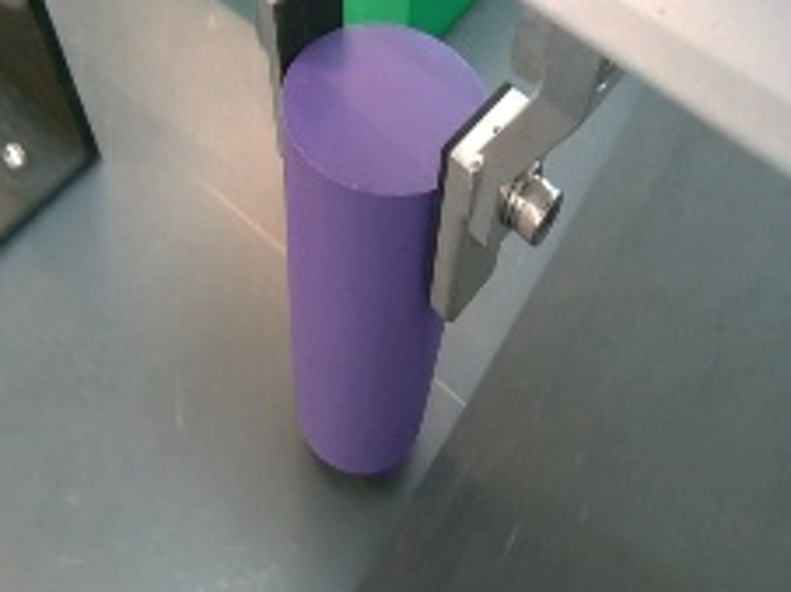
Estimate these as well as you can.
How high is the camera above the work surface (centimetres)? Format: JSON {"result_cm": 20.1}
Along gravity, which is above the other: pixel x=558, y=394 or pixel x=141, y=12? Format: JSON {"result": "pixel x=558, y=394"}
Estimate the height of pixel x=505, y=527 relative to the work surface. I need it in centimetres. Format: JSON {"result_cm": 4.3}
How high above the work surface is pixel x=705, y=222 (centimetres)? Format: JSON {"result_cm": 5.8}
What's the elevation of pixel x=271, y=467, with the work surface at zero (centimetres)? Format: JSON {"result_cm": 0.0}
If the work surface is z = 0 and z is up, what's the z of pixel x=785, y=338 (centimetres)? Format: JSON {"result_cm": 8.5}
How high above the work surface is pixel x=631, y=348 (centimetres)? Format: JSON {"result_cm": 5.3}
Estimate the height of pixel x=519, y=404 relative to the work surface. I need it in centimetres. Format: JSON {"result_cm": 2.9}
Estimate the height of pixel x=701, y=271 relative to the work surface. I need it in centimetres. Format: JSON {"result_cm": 6.3}
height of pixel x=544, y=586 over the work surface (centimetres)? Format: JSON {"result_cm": 5.8}
